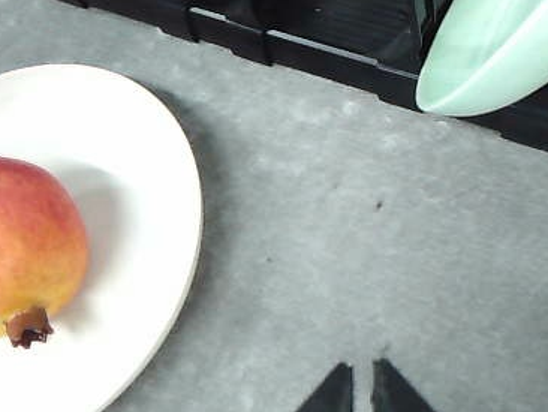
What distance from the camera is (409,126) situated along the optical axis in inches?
12.48

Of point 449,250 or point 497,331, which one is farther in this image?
point 449,250

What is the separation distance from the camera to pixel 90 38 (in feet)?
1.35

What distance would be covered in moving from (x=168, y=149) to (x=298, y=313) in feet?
0.34

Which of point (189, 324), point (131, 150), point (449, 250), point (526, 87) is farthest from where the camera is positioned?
point (131, 150)

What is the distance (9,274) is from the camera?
0.938 feet

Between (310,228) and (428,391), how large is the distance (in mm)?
92

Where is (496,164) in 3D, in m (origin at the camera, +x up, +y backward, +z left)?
(0.019, -0.294, -0.099)

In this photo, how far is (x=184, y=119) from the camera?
0.36 meters

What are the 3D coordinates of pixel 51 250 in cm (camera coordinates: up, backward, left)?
(-1.9, -29.6, 9.1)

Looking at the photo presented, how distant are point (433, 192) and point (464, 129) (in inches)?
1.37

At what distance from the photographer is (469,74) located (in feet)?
0.67

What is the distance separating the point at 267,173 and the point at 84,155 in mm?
105

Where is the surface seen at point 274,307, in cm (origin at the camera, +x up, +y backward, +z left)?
(-4.5, -30.1, 0.0)

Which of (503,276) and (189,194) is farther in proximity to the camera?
(189,194)

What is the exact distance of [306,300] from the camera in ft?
0.98

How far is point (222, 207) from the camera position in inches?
13.12

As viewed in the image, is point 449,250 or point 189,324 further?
point 189,324

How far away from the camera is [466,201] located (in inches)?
11.47

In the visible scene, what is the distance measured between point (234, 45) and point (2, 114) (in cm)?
12.8

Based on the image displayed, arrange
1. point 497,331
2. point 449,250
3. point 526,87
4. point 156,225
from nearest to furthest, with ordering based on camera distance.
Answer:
1. point 526,87
2. point 497,331
3. point 449,250
4. point 156,225

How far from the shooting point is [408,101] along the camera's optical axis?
0.32 meters

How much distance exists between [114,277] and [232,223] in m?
0.06
